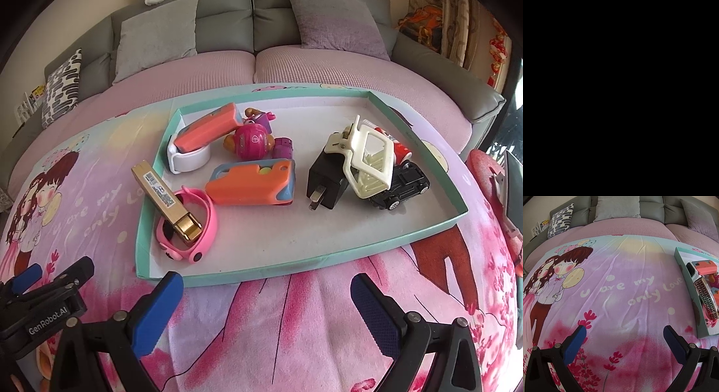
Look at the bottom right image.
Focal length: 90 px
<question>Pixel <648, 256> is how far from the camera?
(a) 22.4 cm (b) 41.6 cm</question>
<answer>(a)</answer>
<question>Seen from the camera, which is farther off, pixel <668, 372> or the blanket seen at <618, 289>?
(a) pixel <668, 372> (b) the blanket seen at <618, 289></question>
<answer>(b)</answer>
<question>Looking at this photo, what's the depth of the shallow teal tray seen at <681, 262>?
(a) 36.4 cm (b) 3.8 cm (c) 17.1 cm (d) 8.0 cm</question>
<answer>(c)</answer>
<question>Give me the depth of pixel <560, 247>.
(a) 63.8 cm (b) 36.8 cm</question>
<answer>(b)</answer>
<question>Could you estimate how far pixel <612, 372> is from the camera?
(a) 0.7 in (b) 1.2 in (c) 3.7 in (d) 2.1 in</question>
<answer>(c)</answer>
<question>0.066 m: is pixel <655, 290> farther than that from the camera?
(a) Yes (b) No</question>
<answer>(a)</answer>
